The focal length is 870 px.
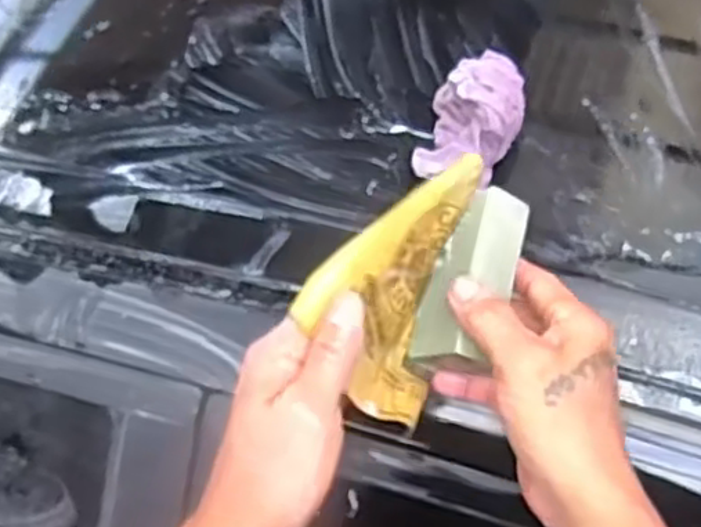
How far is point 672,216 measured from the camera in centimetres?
65.5

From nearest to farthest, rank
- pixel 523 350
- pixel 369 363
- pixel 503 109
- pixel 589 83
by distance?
pixel 523 350 < pixel 369 363 < pixel 503 109 < pixel 589 83

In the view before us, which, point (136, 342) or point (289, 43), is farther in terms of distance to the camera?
point (289, 43)

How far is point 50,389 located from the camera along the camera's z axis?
725 millimetres

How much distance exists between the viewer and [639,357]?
612 millimetres

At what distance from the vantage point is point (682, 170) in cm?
67.2

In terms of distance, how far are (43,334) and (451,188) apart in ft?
1.28

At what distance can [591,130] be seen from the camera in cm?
69.7

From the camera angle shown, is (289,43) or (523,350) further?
(289,43)

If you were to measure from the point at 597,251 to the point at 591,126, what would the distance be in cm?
11.6

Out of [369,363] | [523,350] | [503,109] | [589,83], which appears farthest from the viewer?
[589,83]

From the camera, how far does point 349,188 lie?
27.39 inches

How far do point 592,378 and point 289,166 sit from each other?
0.37 m

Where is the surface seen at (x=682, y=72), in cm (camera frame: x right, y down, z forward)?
(28.2, -16.2, 72.4)

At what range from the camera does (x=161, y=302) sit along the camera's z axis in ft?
2.25

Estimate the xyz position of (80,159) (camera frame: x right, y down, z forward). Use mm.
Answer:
(-225, -87, 744)

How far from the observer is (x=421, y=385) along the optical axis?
0.49 meters

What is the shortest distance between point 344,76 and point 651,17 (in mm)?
276

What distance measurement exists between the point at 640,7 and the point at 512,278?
1.301 ft

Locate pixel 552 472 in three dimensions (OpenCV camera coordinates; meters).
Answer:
(0.092, 0.095, 0.395)

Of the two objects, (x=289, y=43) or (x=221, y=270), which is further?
(x=289, y=43)

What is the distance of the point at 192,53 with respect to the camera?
2.546 ft

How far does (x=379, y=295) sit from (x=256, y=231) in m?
0.25
